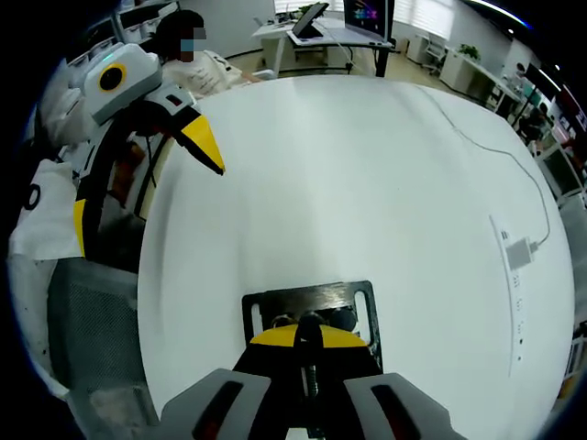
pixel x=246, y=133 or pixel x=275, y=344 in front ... Pixel x=275, y=344
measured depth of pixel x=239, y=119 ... 0.321 meters
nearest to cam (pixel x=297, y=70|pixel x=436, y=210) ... Pixel x=436, y=210
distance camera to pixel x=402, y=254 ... 0.206 meters
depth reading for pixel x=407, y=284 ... 0.192 meters
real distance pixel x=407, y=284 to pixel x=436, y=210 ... 0.117 meters
